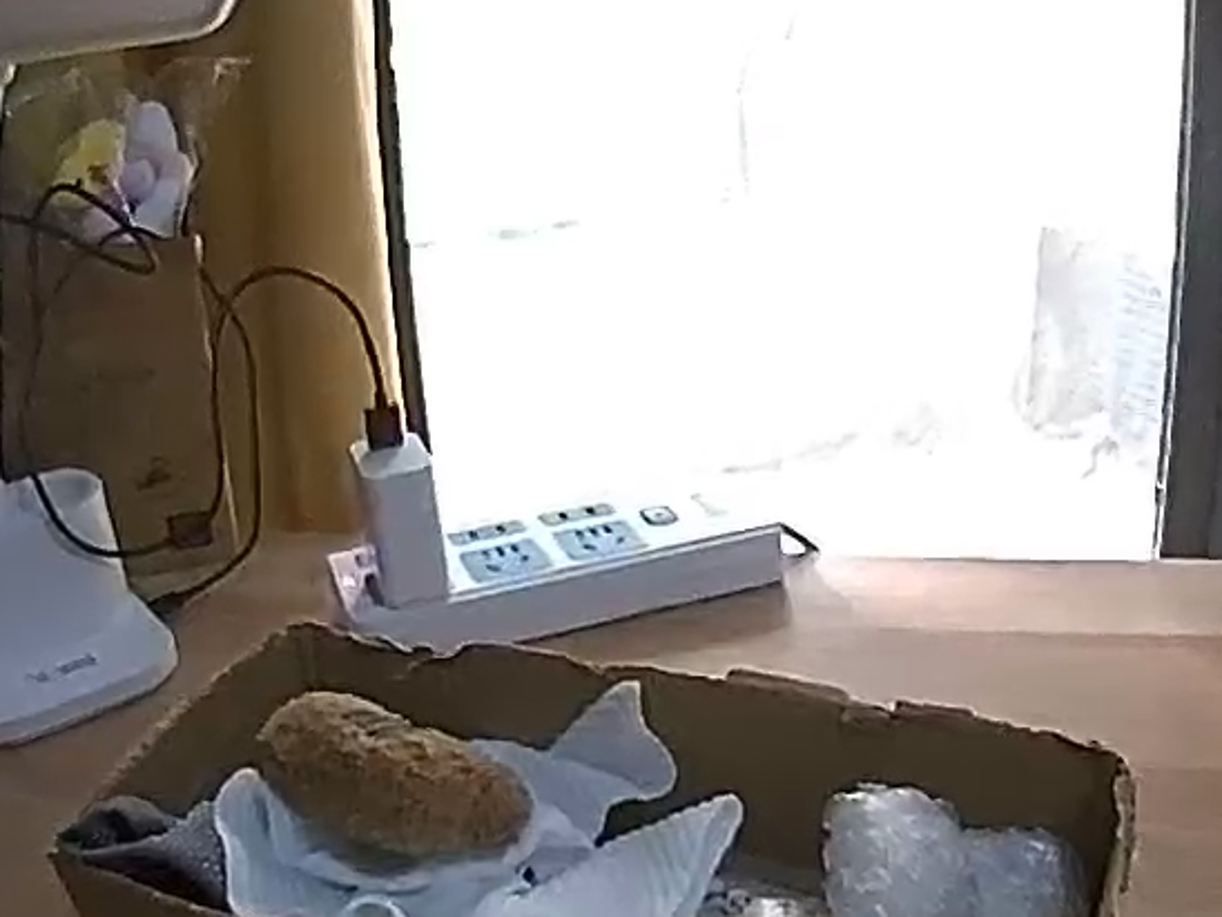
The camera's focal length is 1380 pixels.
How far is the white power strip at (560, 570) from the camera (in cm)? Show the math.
Physical size ≈ 18.8 cm
Endpoints: (342, 612), (782, 528)
Size in pixels = √((782 − 342)² + (612 − 528)²) = 448 px
Depth = focal length × physical size / size in pixels = 1380 × 18.8 / 448 = 57.9 cm
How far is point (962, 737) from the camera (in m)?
0.355
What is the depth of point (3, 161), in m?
0.527
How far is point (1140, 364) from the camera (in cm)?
162.4
